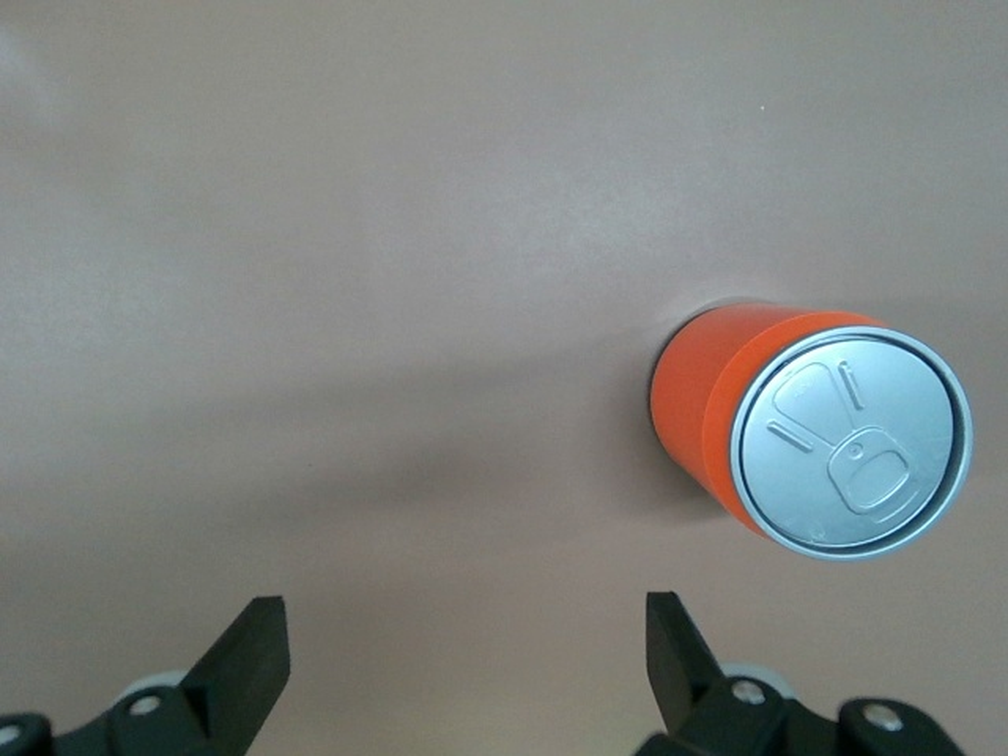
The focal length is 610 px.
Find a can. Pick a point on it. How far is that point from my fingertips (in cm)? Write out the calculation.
Where the fingertips would meet: at (467, 602), depth ≈ 16.4 cm
Can: at (816, 421), depth ≈ 41.3 cm
Forward = object depth - fingertip depth = 41.3 - 16.4 = 24.9 cm
Right of the fingertips ≈ 22.1 cm
Down from the fingertips ≈ -3.2 cm
Total distance = sqrt(forward^2 + right^2 + down^2) = sqrt(24.9^2 + 22.1^2 + (-3.2)^2) = 33.4 cm
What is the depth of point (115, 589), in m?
0.65
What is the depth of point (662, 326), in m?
0.60
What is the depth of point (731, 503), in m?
0.45
